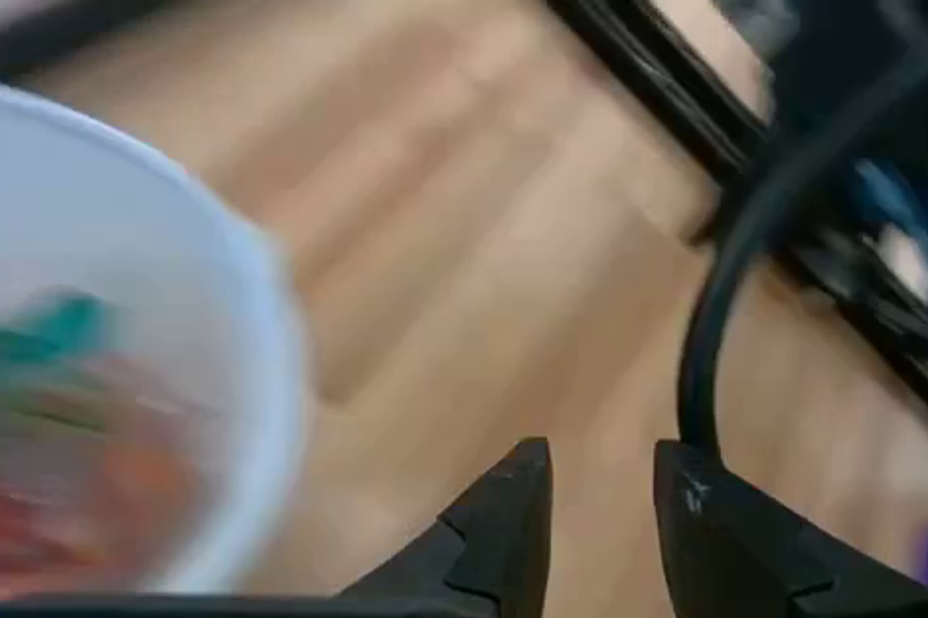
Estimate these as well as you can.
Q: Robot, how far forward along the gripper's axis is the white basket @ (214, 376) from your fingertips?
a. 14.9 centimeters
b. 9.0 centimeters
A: b
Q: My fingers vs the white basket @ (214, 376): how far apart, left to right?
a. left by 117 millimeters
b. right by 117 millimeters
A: a
